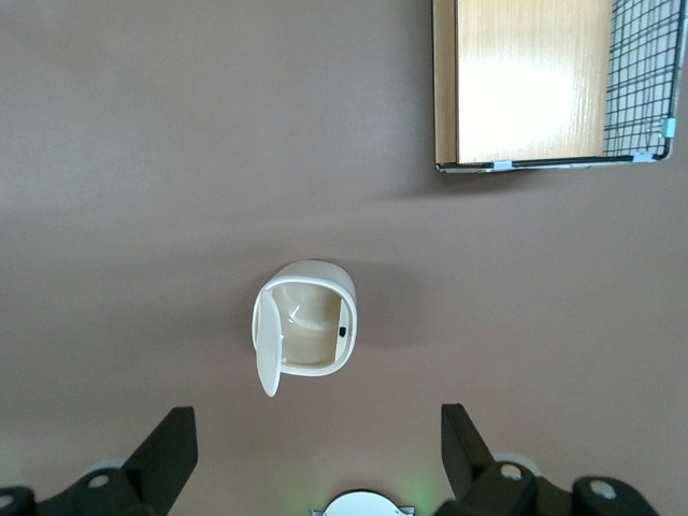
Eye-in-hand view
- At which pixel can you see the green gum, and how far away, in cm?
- I can't tell, because I don't see any green gum.
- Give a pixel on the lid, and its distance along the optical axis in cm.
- (264, 347), 53.6 centimetres
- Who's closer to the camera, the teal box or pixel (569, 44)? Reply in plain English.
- I don't see the teal box anywhere in the frame.
